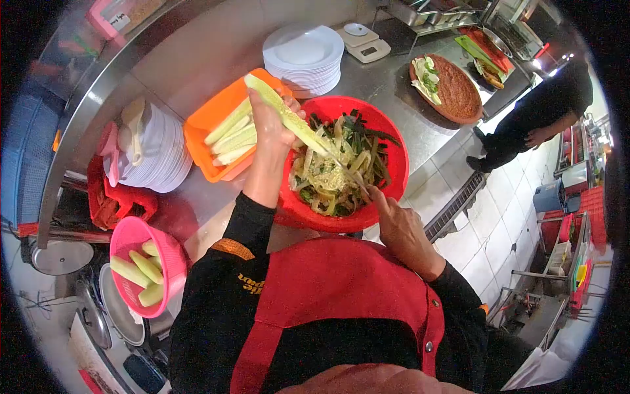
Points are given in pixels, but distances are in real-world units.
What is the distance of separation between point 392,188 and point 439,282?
0.752ft

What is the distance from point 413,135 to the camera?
55.2 centimetres

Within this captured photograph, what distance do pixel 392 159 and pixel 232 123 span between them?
0.45 meters

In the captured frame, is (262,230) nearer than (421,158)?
Yes

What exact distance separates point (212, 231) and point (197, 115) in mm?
333

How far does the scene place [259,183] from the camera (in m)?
0.31

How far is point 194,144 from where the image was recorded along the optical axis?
1.569ft

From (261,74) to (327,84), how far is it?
19.4cm

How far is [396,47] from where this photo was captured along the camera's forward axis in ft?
1.93

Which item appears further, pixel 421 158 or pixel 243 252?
pixel 421 158

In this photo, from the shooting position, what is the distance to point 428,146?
0.54 m

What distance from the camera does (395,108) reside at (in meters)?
0.57

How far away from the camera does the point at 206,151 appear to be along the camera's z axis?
515 mm

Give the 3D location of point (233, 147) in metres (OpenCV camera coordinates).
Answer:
(-0.219, -0.143, 0.533)

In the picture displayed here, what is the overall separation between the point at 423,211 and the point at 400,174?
1.16 m

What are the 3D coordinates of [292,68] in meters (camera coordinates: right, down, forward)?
(-0.050, -0.352, 0.468)

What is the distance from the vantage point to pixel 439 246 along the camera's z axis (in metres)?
1.29

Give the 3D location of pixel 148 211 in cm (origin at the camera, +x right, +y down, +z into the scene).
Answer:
(-52.9, 4.5, 50.3)

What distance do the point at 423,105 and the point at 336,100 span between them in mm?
356

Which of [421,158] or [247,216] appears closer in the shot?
[247,216]

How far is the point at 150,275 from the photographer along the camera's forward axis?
1.327 feet
